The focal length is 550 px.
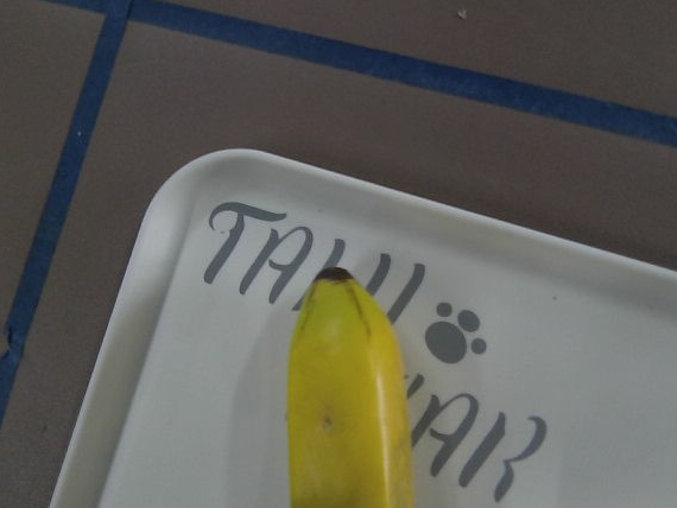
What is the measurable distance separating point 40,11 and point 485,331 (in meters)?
0.210

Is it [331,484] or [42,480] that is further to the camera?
[42,480]

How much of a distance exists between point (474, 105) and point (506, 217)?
40mm

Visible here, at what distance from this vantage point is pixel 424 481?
0.179 m

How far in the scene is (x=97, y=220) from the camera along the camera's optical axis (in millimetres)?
207

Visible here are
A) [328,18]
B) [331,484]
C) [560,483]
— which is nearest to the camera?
[331,484]

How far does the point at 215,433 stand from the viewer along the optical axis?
191mm

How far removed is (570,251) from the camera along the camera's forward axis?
0.173 meters

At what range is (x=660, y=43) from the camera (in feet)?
0.591

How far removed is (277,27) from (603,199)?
129 mm

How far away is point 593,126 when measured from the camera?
18.1 centimetres

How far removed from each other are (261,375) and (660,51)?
17.2cm

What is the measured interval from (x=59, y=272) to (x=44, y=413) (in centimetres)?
5.2

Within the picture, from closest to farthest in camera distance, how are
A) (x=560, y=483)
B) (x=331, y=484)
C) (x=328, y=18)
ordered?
(x=331, y=484) < (x=560, y=483) < (x=328, y=18)

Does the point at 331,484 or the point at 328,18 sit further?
the point at 328,18

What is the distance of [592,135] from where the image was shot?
0.181 m

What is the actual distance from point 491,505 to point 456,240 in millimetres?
85

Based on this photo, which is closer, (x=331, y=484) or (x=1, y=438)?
(x=331, y=484)

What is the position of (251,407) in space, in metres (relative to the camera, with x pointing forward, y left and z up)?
(0.190, 0.030, -0.053)

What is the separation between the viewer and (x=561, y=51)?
0.185 meters

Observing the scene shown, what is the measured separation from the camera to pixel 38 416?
8.05 inches

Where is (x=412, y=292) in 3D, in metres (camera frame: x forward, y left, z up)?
(0.185, -0.025, -0.013)

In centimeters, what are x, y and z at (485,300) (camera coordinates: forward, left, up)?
(18.1, -4.8, -1.5)
